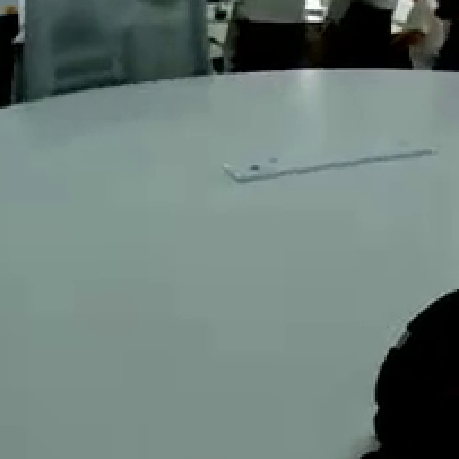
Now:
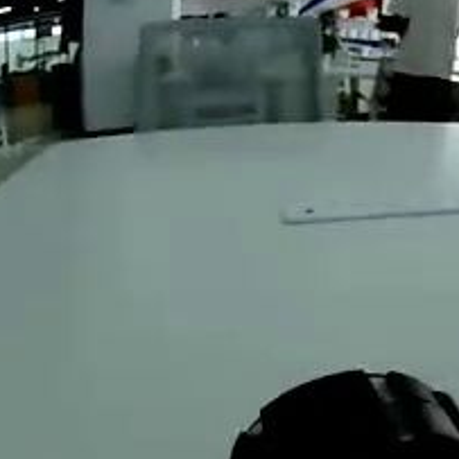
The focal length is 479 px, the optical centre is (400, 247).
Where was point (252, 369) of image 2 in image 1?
[288, 313]
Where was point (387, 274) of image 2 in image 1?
[351, 219]
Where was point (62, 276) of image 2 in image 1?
[46, 262]
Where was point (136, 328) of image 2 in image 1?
[159, 298]
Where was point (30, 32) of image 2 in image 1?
out of view
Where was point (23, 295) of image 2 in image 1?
[14, 288]
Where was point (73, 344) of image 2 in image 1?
[104, 325]
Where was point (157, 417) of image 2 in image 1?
[232, 369]
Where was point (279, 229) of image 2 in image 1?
[234, 188]
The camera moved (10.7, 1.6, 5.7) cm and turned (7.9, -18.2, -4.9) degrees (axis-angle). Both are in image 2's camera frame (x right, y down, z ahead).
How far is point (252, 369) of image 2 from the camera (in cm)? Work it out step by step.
Same point in image 1: (288, 313)
Lens distortion: too large to triangulate
Depth by eye ≈ 26.4 cm
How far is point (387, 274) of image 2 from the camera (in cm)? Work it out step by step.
Same point in image 1: (351, 219)
Lens distortion: small
With the camera's turn undone = (351, 219) rotated by (-7.9, 18.2, 4.9) degrees = (505, 288)
Parallax in x = 505 - 387 = 118 px
Pixels from centre = 505 - 400 = 105 px
Depth = (focal length · move right - pixels from centre · move ahead) / parallax = (479 · 10.7 - 105 · 5.7) / 118 = (5125.3 - 598.5) / 118 = 4526.8 / 118 = 38.4 cm
